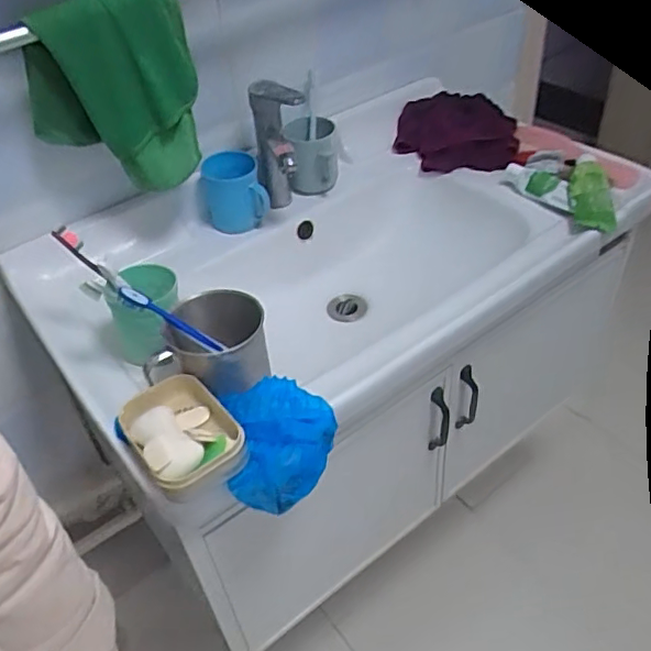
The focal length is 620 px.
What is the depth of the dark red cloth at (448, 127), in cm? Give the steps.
Edge pixels: (393, 142), (519, 142)
Real size ≈ 20.5 cm
Size in the image = 519 - 393 = 126 px
Distance = focal length · real size / size in the image = 620 · 20.5 / 126 = 100.9 cm
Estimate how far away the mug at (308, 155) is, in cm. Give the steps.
Edge pixels: (307, 116), (307, 195)
Real size ≈ 11.8 cm
Size in the image = 195 - 116 = 79 px
Distance = focal length · real size / size in the image = 620 · 11.8 / 79 = 92.6 cm
